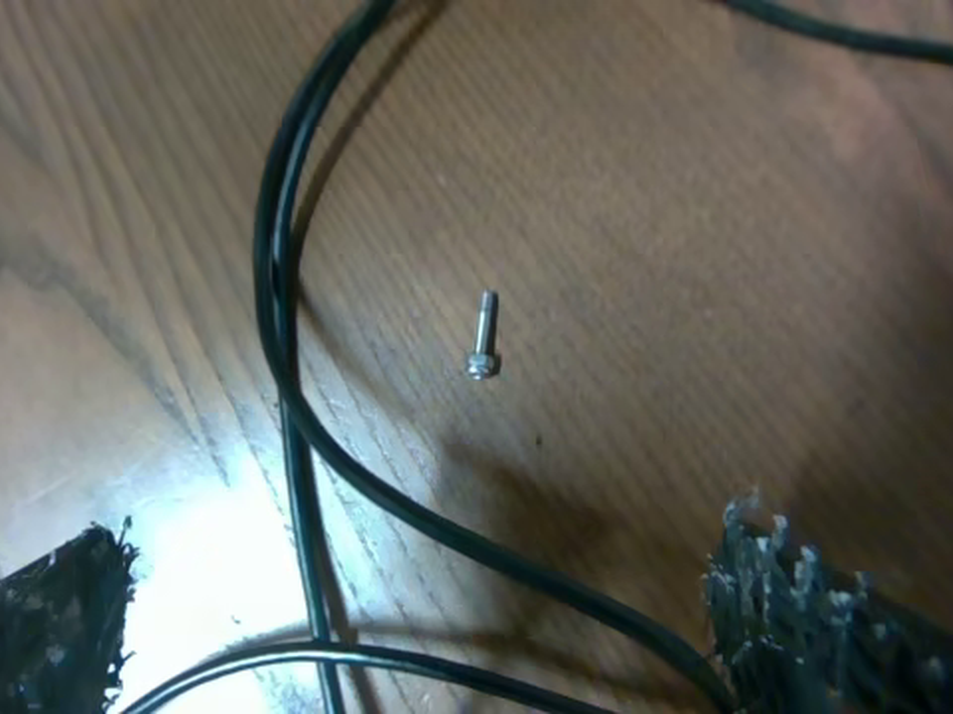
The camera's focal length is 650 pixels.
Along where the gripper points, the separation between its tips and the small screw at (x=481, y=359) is 80 mm.
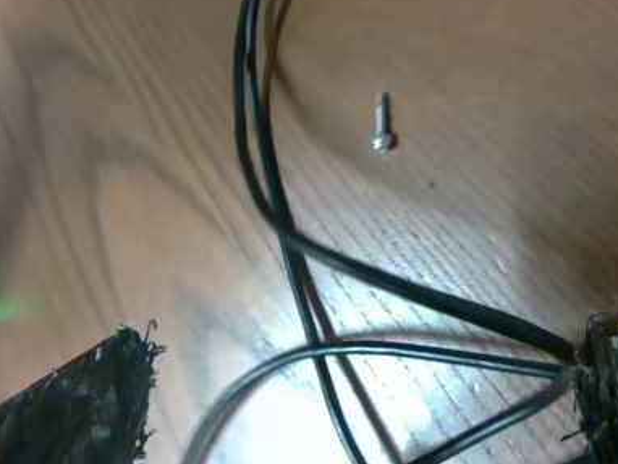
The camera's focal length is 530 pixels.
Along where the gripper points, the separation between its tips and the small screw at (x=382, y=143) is 115 mm.
